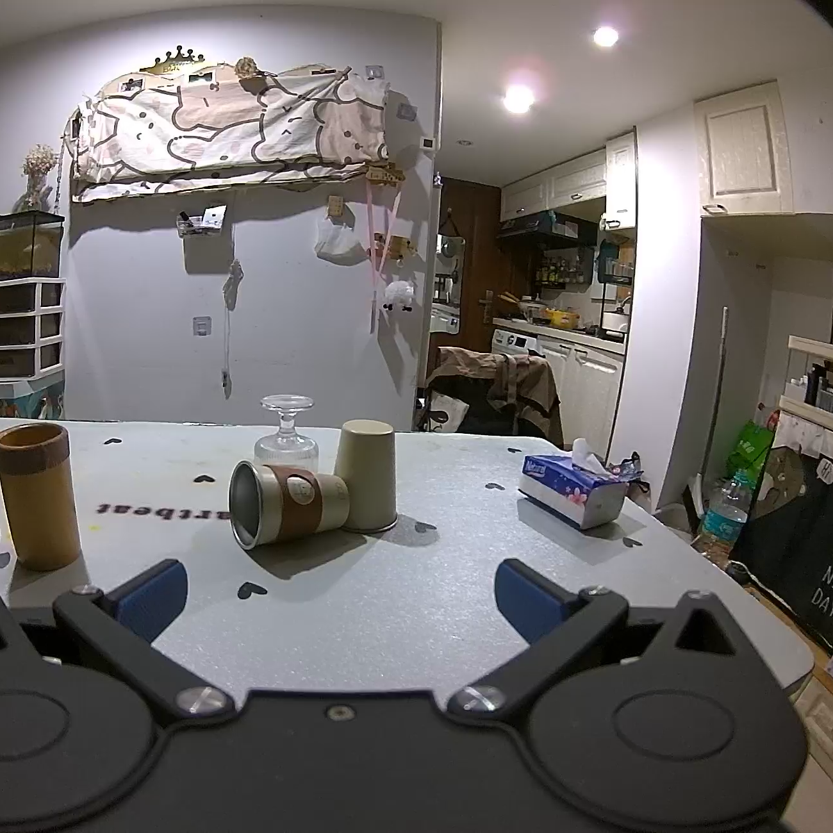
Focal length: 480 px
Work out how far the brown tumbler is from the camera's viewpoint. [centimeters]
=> Around 32.5cm.
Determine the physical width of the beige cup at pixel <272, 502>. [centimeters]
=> Probably around 6.7cm.
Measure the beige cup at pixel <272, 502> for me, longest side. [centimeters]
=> Roughly 11.7cm.
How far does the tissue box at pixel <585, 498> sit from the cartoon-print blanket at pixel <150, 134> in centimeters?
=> Close to 140.7cm.
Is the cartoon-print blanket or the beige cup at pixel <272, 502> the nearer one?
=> Looks like the beige cup.
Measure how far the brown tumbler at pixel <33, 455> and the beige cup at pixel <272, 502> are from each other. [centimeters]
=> roughly 20.9cm
